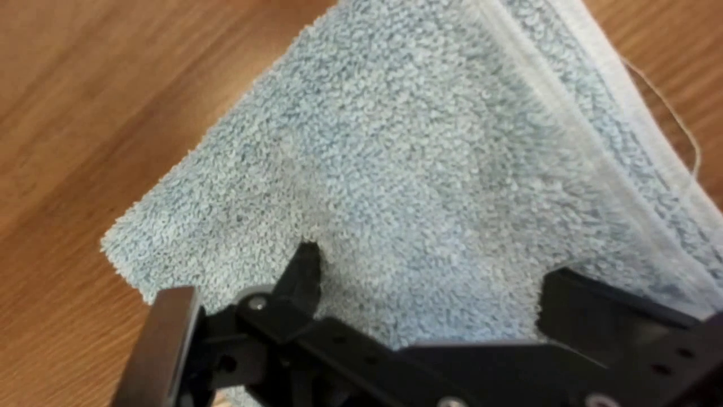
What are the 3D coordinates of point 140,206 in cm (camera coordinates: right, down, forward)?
(-9.7, 0.0, 18.2)

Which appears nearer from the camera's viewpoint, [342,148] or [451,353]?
[451,353]

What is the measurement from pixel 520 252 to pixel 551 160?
3.3 cm

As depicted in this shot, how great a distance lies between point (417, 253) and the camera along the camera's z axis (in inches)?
5.93

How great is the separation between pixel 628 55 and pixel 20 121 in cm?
25.3

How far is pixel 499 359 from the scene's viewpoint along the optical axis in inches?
3.60

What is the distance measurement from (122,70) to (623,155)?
0.635 feet

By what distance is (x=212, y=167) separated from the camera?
6.56 inches

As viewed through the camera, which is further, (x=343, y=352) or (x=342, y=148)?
(x=342, y=148)

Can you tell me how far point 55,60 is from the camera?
18.5 centimetres

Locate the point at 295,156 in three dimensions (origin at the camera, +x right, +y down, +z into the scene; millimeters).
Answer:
(-25, -18, 154)

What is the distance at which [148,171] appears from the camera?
0.180 meters

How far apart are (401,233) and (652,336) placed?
0.080 metres

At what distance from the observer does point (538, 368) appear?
8.8 centimetres

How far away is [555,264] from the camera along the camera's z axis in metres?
0.143

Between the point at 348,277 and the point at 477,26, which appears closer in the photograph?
the point at 477,26

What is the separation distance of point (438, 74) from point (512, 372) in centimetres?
9.1

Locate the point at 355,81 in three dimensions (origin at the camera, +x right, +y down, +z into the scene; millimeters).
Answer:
(-3, -43, 142)

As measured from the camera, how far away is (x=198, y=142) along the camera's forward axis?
0.565 feet

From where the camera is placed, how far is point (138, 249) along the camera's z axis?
0.183m

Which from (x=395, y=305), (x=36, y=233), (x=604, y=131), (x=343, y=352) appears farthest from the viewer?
(x=36, y=233)

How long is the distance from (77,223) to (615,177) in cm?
22.3

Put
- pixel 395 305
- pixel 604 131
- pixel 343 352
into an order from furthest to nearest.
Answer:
pixel 395 305 → pixel 604 131 → pixel 343 352
